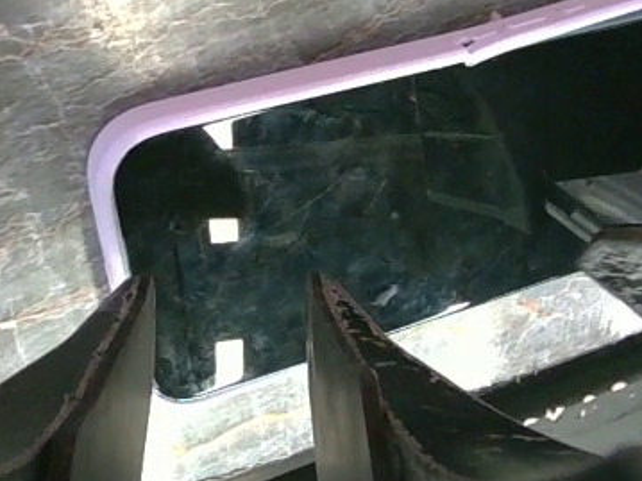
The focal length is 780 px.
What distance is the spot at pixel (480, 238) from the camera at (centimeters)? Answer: 20.7
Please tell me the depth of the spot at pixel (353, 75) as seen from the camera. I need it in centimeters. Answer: 16.4
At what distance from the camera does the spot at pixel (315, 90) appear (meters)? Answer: 0.161
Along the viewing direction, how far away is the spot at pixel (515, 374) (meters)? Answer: 0.270
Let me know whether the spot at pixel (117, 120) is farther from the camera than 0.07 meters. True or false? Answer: true
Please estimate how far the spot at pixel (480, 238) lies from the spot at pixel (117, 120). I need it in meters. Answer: 0.102
